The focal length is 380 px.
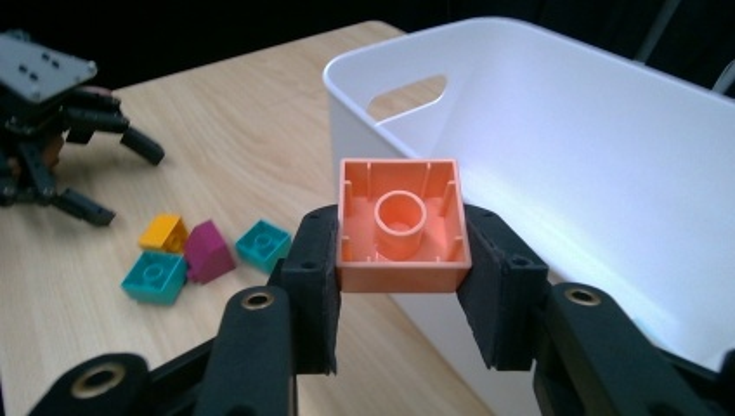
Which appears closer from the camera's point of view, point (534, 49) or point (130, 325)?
point (130, 325)

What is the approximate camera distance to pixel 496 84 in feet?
1.036

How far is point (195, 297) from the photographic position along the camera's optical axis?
0.281 metres

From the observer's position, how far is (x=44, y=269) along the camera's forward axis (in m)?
0.295

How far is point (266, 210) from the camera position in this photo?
34.6cm

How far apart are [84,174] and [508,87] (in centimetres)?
41.0

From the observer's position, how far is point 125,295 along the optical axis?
28.1cm

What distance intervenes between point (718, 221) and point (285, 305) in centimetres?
28.6

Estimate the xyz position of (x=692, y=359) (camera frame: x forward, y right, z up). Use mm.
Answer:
(245, 213, -100)

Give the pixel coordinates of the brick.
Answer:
(401, 227)

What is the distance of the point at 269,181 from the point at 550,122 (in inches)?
10.15

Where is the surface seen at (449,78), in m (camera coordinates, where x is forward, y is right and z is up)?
(0.311, 0.069, 0.107)

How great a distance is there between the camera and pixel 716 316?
0.243 m

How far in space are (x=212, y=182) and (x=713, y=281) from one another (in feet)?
1.327

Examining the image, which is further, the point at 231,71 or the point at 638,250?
the point at 231,71

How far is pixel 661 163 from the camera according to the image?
0.247m

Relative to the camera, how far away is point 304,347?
0.245 ft
